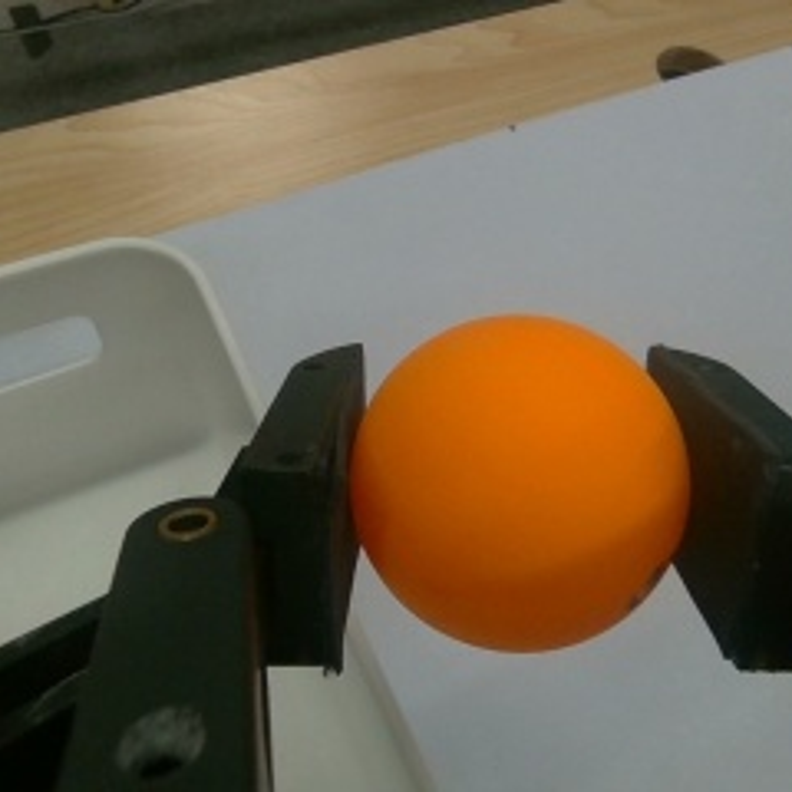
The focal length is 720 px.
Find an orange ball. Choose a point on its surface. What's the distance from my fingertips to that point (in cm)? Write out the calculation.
Where the fingertips would meet: at (496, 408), depth ≈ 11.2 cm
Orange ball: at (523, 466), depth ≈ 7.8 cm
Forward = object depth - fingertip depth = 7.8 - 11.2 = -3.4 cm
Right of the fingertips ≈ 0.0 cm
Down from the fingertips ≈ 0.6 cm
Distance = √(forward² + right² + down²) = √((-3.4)² + 0.0² + 0.6²) = 3.5 cm
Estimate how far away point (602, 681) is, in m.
0.24
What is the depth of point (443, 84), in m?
0.40
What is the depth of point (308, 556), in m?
0.08
